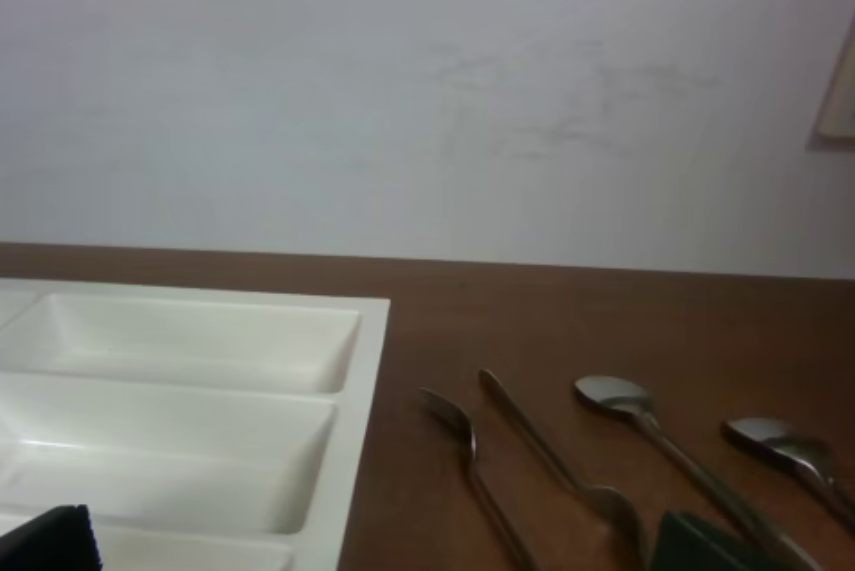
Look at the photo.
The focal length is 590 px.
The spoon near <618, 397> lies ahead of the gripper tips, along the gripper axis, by 27.4 centimetres.
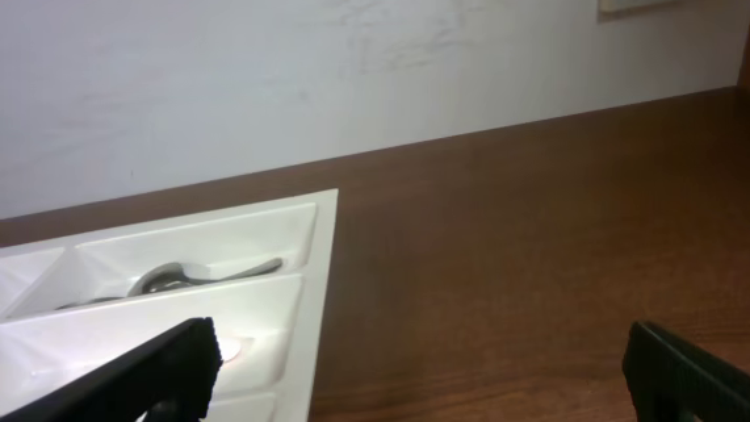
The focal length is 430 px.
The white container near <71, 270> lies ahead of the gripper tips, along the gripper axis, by 25.4 centimetres.
